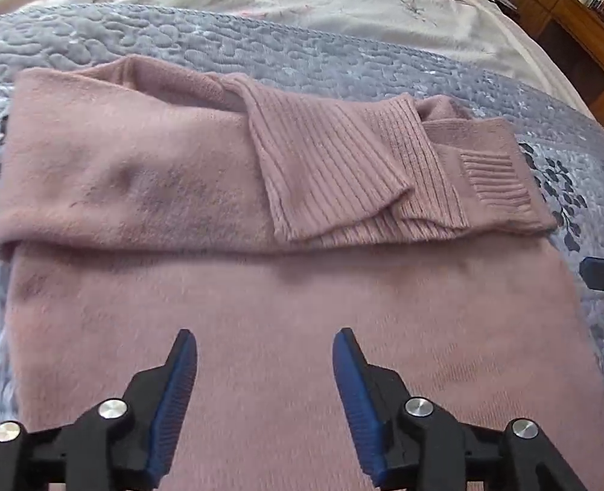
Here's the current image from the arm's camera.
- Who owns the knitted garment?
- Can't tell from the photo
- Could you estimate how far the spot at (73, 384) is from the camera? Reply in plain English.
- Around 137 mm.
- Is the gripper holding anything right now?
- No, its fingers are open with nothing between them.
- Pick the nearer of the bed located at (475, 11) and the spot at (497, 139). Reply in plain English.
- Should be the spot at (497, 139).
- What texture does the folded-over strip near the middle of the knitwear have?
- Ribbed knit lines
- Which is nearer to the camera, would you say: the pink sweater located at (264, 314) or the spot at (92, 38)? Reply in plain English.
- The pink sweater located at (264, 314) is closest.
- distance from camera to the spot at (95, 77)? Reply in plain English.
- About 242 mm.
